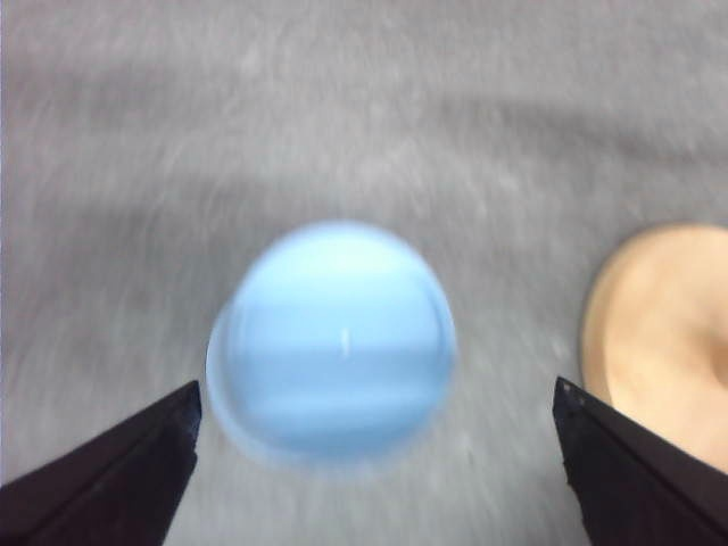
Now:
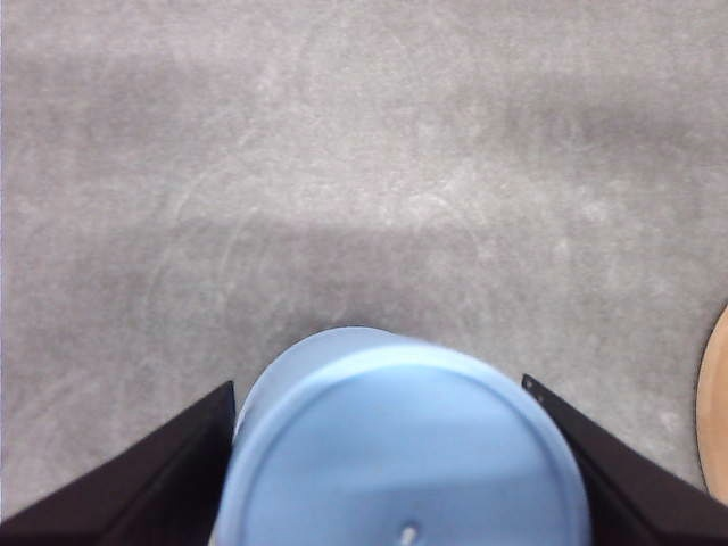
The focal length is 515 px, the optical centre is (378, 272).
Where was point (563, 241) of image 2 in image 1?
[482, 204]
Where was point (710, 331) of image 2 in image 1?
[593, 280]
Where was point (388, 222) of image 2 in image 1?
[343, 181]
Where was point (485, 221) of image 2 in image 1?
[421, 184]
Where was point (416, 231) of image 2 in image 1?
[366, 189]
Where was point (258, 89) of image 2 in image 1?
[241, 67]
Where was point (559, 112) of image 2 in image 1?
[484, 102]
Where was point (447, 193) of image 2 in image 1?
[392, 161]
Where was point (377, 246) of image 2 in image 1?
[334, 199]
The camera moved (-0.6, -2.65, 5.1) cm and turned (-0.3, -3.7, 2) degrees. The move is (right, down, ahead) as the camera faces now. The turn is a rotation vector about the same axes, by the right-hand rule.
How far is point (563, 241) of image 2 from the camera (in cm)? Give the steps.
In image 1: (482, 204)
Lens distortion: small
Corrected for the turn = (482, 204) rotated by (0.3, 3.7, -2) degrees = (515, 196)
Shift in x = 515 - 563 = -48 px
Pixels from centre = 515 - 378 = 137 px
Depth = (focal length * move right - pixels from centre * move ahead) / shift = (515 * (-0.6) - 137 * 5.1) / (-48) = (-309 - 698.7) / (-48) = -1007.7 / (-48) = 21.0 cm
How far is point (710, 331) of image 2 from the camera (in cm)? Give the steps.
In image 1: (593, 280)
Lens distortion: small
Corrected for the turn = (593, 280) rotated by (0.3, 3.7, -2) degrees = (633, 269)
Shift in x = 633 - 710 = -77 px
Pixels from centre = 633 - 378 = 255 px
Depth = (focal length * move right - pixels from centre * move ahead) / shift = (515 * (-0.6) - 255 * 5.1) / (-77) = (-309 - 1300.5) / (-77) = -1609.5 / (-77) = 20.9 cm
